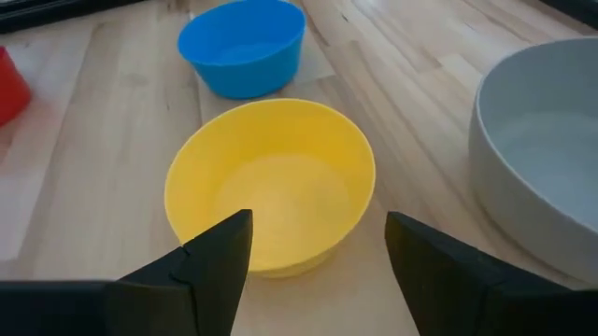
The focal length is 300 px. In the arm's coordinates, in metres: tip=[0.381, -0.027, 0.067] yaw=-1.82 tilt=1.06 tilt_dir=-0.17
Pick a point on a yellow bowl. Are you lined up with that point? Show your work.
Yellow bowl: at (277, 160)
Spot straight below the gripper: (334, 294)
Error right in the picture ~ -0.034 m
Error up in the picture ~ 0.094 m
Picture right, in the arm's axes = (cos(yaw), sin(yaw)) = (cos(-1.82), sin(-1.82)) = (-0.247, -0.969)
Picture up, in the arm's axes = (-sin(yaw), cos(yaw)) = (0.969, -0.247)
Move = error right * picture right + error up * picture up = -0.034 * (-0.247, -0.969) + 0.094 * (0.969, -0.247) = (0.099, 0.010) m
New position = tip + move = (0.381, -0.027) + (0.099, 0.010) = (0.480, -0.017) m
Distance to move = sqrt(0.099**2 + 0.010**2) = 0.100 m
Lined up (within 0.02 m)? 0.100 >= 0.02, so no
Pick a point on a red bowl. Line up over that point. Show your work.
Red bowl: at (15, 92)
Spot straight below the gripper: (334, 294)
Error right in the picture ~ -0.312 m
Error up in the picture ~ 0.204 m
Picture right, in the arm's axes = (cos(yaw), sin(yaw)) = (cos(-1.82), sin(-1.82)) = (-0.247, -0.969)
Picture up, in the arm's axes = (-sin(yaw), cos(yaw)) = (0.969, -0.247)
Move = error right * picture right + error up * picture up = -0.312 * (-0.247, -0.969) + 0.204 * (0.969, -0.247) = (0.275, 0.252) m
New position = tip + move = (0.381, -0.027) + (0.275, 0.252) = (0.656, 0.225) m
Distance to move = sqrt(0.275**2 + 0.252**2) = 0.373 m
Lined up before moving (within 0.02 m)? 0.373 >= 0.02, so no
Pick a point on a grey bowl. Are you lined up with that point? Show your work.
Grey bowl: at (534, 120)
Spot straight below the gripper: (334, 294)
Error right in the picture ~ 0.155 m
Error up in the picture ~ 0.113 m
Picture right, in the arm's axes = (cos(yaw), sin(yaw)) = (cos(-1.82), sin(-1.82)) = (-0.247, -0.969)
Picture up, in the arm's axes = (-sin(yaw), cos(yaw)) = (0.969, -0.247)
Move = error right * picture right + error up * picture up = 0.155 * (-0.247, -0.969) + 0.113 * (0.969, -0.247) = (0.071, -0.178) m
New position = tip + move = (0.381, -0.027) + (0.071, -0.178) = (0.452, -0.205) m
Distance to move = sqrt(0.071**2 + (-0.178)**2) = 0.192 m
Lined up (within 0.02 m)? 0.192 >= 0.02, so no
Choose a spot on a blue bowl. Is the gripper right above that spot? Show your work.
Blue bowl: at (239, 41)
Spot straight below the gripper: (334, 294)
Error right in the picture ~ -0.080 m
Error up in the picture ~ 0.258 m
Picture right, in the arm's axes = (cos(yaw), sin(yaw)) = (cos(-1.82), sin(-1.82)) = (-0.247, -0.969)
Picture up, in the arm's axes = (-sin(yaw), cos(yaw)) = (0.969, -0.247)
Move = error right * picture right + error up * picture up = -0.080 * (-0.247, -0.969) + 0.258 * (0.969, -0.247) = (0.270, 0.014) m
New position = tip + move = (0.381, -0.027) + (0.270, 0.014) = (0.651, -0.013) m
Distance to move = sqrt(0.270**2 + 0.014**2) = 0.270 m
Lined up (within 0.02 m)? 0.270 >= 0.02, so no
